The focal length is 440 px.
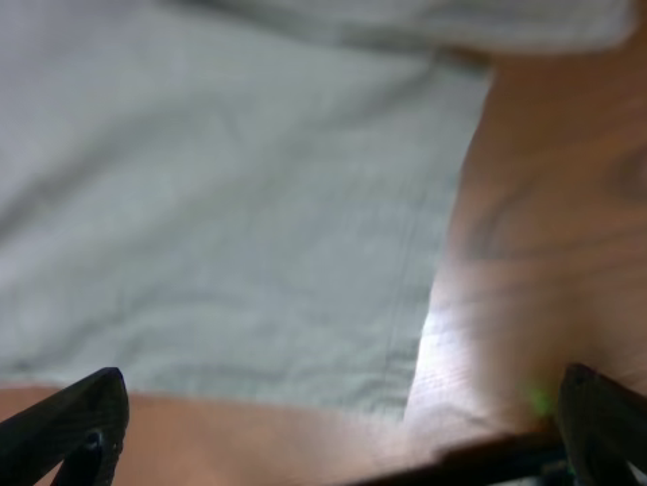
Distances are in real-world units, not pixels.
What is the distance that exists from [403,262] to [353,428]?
0.144 meters

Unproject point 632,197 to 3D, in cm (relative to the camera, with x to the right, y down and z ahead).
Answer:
(19.0, -2.8, 25.9)

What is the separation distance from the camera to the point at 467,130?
0.835 ft

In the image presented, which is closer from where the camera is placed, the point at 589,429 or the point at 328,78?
the point at 589,429

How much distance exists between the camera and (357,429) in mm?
339

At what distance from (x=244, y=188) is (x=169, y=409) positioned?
0.631 feet

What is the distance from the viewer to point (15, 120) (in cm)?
27.5

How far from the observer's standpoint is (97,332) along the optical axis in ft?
1.071

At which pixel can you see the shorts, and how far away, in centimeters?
(181, 203), 28.6 centimeters

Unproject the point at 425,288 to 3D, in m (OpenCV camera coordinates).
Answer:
(0.069, 0.030, 0.292)

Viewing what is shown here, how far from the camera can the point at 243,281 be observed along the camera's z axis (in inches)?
11.90

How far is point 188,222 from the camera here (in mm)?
290

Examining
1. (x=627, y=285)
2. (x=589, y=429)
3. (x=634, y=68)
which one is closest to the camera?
(x=589, y=429)

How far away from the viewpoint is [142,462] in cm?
36.9

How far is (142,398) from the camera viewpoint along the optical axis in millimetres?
345

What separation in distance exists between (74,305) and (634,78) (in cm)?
38.8

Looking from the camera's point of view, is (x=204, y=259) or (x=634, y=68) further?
(x=204, y=259)

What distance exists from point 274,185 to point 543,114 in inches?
6.51
